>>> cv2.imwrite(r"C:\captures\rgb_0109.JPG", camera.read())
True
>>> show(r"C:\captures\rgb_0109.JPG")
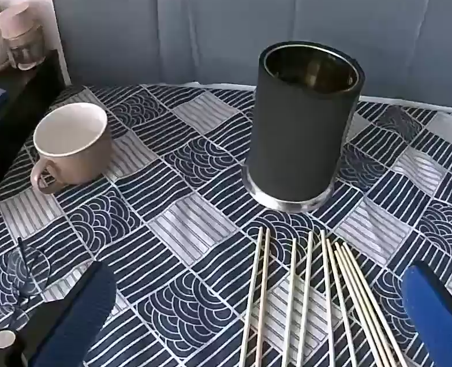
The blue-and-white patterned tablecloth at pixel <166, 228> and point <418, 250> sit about 30 cm from each other.
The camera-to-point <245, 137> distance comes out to 50 cm.
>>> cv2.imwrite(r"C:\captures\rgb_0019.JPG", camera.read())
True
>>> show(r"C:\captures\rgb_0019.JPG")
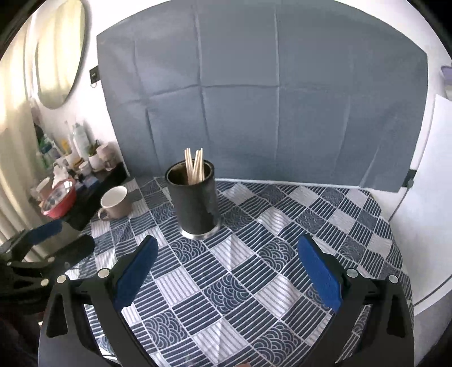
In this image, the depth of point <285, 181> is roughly 56 cm.
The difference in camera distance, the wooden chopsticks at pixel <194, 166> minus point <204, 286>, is 8 cm.
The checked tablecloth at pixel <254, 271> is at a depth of 34 cm.
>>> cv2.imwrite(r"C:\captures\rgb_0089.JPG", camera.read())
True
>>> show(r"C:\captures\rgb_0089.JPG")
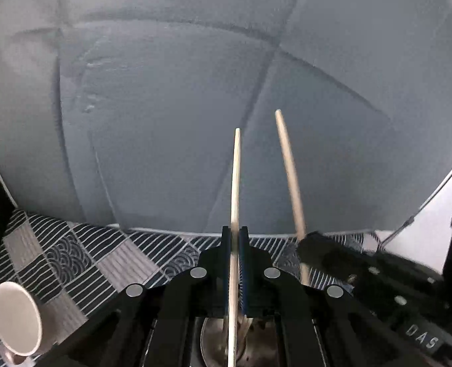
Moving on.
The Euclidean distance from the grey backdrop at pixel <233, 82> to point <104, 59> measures 12 cm.
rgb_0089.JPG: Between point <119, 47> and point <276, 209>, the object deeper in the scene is point <276, 209>.
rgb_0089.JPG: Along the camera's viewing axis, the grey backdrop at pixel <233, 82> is 17 cm out.
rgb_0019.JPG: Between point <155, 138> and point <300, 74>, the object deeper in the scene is point <155, 138>.
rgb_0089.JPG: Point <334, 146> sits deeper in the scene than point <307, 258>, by 13 cm.
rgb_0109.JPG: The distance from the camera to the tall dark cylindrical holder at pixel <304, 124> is 33 cm.
